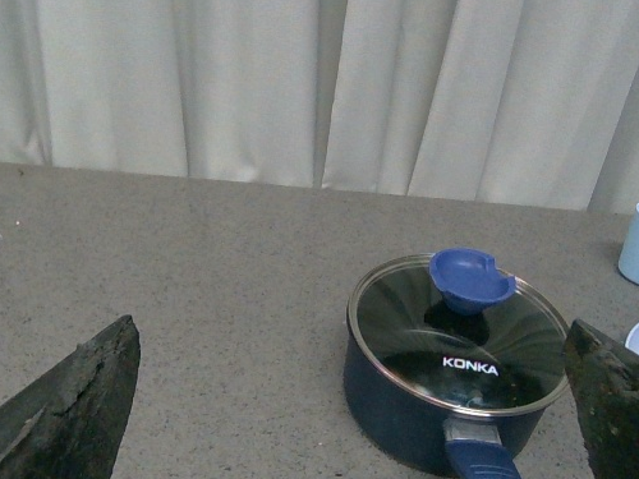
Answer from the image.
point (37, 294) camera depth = 0.51 m
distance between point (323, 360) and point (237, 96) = 0.38 m
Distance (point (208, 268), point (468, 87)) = 0.39 m
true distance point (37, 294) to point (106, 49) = 0.33 m
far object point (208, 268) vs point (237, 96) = Point (237, 96)
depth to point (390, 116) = 0.69 m
